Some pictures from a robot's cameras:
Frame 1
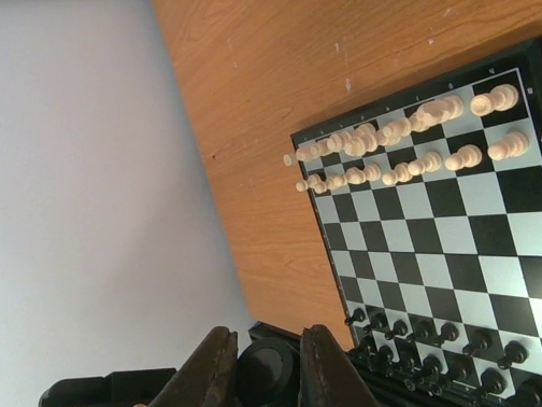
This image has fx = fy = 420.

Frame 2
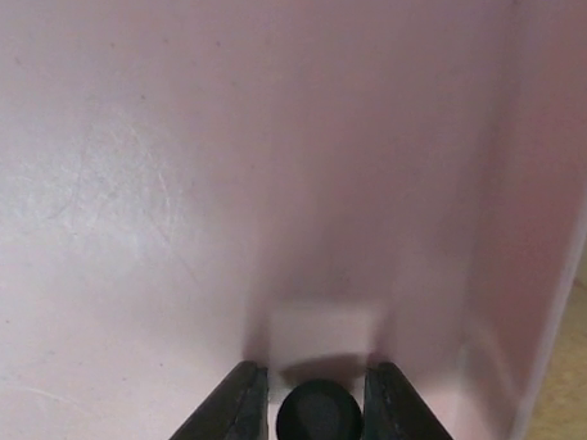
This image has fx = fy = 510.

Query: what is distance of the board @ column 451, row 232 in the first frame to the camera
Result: 0.346 m.
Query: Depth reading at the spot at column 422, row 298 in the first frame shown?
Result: 0.395 m.
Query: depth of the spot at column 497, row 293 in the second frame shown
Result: 0.083 m.
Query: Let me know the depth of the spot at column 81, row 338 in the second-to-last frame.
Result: 0.717 m.
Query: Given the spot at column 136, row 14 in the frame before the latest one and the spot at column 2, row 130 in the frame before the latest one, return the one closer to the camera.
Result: The spot at column 2, row 130 in the frame before the latest one.
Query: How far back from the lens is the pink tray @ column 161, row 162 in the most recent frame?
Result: 0.074 m.
